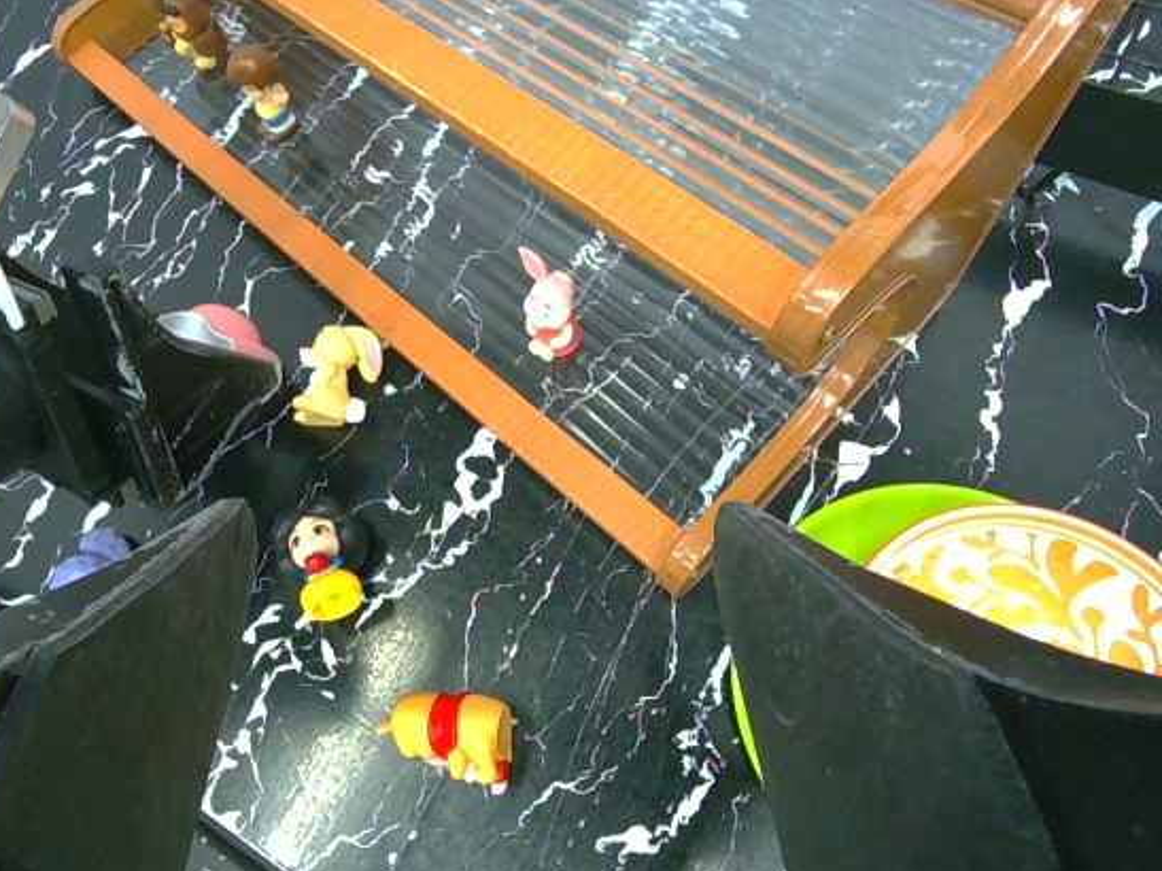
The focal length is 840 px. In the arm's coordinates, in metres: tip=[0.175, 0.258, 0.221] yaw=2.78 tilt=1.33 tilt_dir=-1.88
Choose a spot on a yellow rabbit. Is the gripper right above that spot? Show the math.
Yellow rabbit: pixel (338, 351)
Where the gripper would land: (595, 688)
Gap right in the image ≈ -0.107 m
Gap up in the image ≈ 0.151 m
Image right, in the arm's axes = (cos(yaw), sin(yaw)) = (cos(2.78), sin(2.78)) = (-0.935, 0.354)
Image up, in the arm's axes = (-sin(yaw), cos(yaw)) = (-0.354, -0.935)
Move = gap right × image right + gap up × image up = -0.107 × (-0.935, 0.354) + 0.151 × (-0.354, -0.935) = (0.047, -0.179) m
Goal = tip + move = (0.175, 0.258) + (0.047, -0.179) = (0.222, 0.079) m
Distance to move = √(0.047² + (-0.179)²) = 0.185 m
Lined up (within 0.02 m)? 0.185 ≥ 0.02, so no
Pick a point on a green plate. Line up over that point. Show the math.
Green plate: pixel (857, 523)
Where the gripper would land: (595, 688)
Gap right in the image ≈ 0.107 m
Gap up in the image ≈ 0.056 m
Image right, in the arm's axes = (cos(yaw), sin(yaw)) = (cos(2.78), sin(2.78)) = (-0.935, 0.354)
Image up, in the arm's axes = (-sin(yaw), cos(yaw)) = (-0.354, -0.935)
Move = gap right × image right + gap up × image up = 0.107 × (-0.935, 0.354) + 0.056 × (-0.354, -0.935) = (-0.120, -0.014) m
Goal = tip + move = (0.175, 0.258) + (-0.120, -0.014) = (0.055, 0.244) m
Distance to move = √((-0.120)² + (-0.014)²) = 0.121 m
Lined up before the move (within 0.02 m)? 0.121 ≥ 0.02, so no
